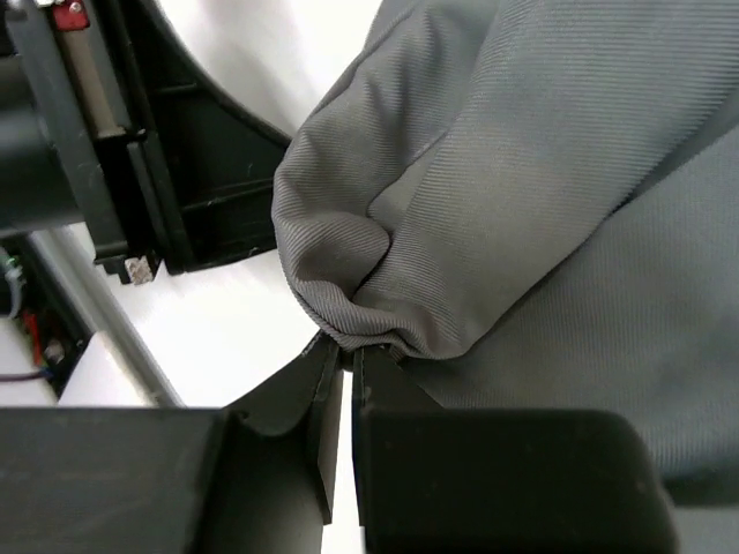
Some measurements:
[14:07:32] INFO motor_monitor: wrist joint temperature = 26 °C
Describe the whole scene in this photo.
Two black gripper jaws at the bottom meet at the edge of a folded, ribbed grey fabric that fills much of the right side. Beneath it is a bright white surface. On the left is a piece of black mechanical equipment, with some wires and other parts at the lower left.
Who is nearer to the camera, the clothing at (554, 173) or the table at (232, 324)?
the clothing
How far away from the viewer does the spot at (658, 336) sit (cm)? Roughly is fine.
around 15 centimetres
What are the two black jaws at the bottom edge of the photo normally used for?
They are used to grip and hold objects.
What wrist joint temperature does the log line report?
26 °C
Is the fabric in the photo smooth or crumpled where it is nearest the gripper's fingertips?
Crumpled
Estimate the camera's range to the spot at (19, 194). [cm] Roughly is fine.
around 16 centimetres
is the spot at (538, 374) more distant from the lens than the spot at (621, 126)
yes
